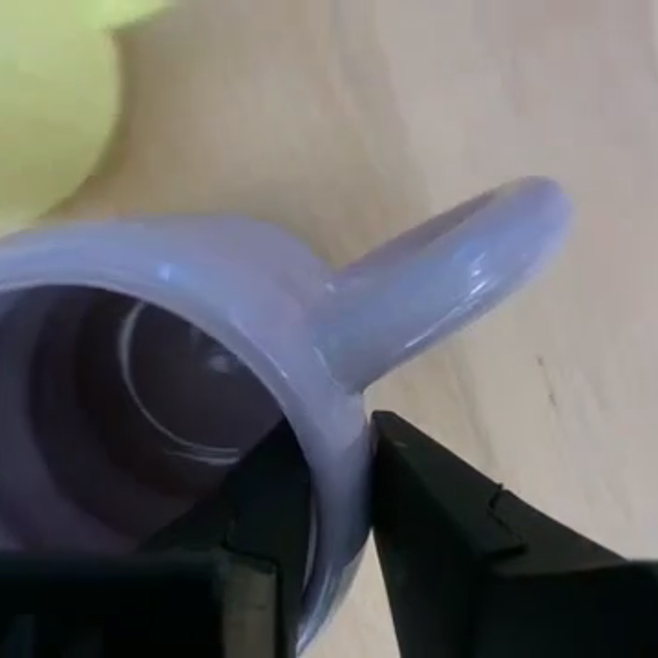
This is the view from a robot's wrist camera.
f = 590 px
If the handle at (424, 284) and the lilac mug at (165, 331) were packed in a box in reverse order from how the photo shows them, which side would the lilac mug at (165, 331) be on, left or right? Right
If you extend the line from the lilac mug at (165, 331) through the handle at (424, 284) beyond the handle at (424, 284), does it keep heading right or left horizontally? Right
